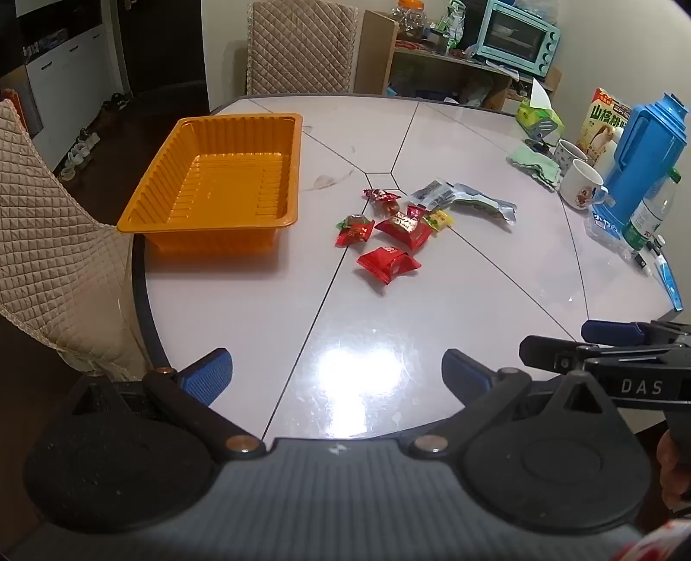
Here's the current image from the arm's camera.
Which is nearer in depth, pixel (112,211) or pixel (226,117)?
Pixel (226,117).
What is the Euclidean distance between pixel (146,94) and pixel (226,117)? Round it.
Roughly 288 centimeters.
Please determine how far apart pixel (332,429) and pixel (64,275) are. Round it.
Roughly 87 centimeters.
please estimate depth for pixel (332,429)
Round it.
Roughly 27 centimeters.
depth check: pixel (341,67) vs pixel (146,94), which is farther
Pixel (146,94).
Is the gap between the camera and pixel (554,81) smaller than 250 centimeters?
Yes.
Please tell me the depth of pixel (64,275) as seen from the camera. Round it.
Roughly 67 centimeters.
